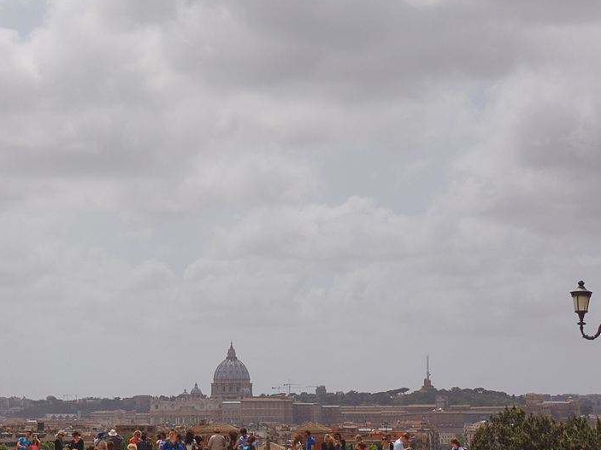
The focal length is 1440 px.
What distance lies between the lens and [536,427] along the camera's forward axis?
135 feet

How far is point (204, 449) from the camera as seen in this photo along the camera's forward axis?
119ft

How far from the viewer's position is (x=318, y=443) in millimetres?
37329

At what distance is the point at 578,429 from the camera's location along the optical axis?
124 ft

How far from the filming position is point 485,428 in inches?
1919

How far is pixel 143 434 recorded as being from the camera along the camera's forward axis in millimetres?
30255

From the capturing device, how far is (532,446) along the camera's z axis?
40060mm

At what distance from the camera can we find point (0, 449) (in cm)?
4789

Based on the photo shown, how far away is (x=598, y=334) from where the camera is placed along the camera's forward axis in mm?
31798
